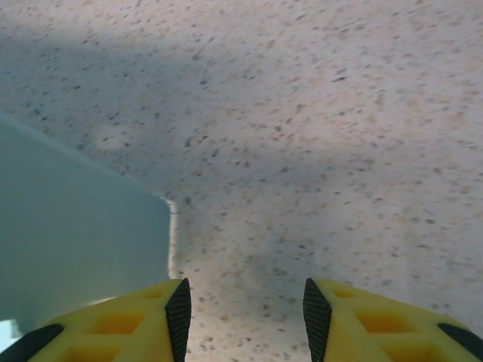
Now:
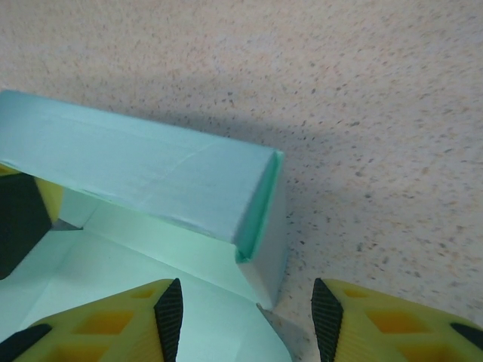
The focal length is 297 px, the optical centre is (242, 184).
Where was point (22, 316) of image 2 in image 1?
out of view
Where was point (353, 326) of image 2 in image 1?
on the gripper
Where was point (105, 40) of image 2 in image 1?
out of view
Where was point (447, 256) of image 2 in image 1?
[281, 139]
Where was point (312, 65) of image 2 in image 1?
out of view
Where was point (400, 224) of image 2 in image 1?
[235, 110]
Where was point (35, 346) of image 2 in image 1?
on the gripper
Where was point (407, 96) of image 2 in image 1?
out of view
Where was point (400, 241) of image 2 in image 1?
[233, 130]
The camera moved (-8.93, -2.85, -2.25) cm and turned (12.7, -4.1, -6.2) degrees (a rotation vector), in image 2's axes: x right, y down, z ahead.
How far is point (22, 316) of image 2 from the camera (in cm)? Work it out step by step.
Match in image 1: out of view, so can't triangulate
Depth by eye ≈ 19.6 cm
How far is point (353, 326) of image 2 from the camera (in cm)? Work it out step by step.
Match in image 1: it moves with the camera, so can't triangulate
Depth by eye ≈ 6.1 cm
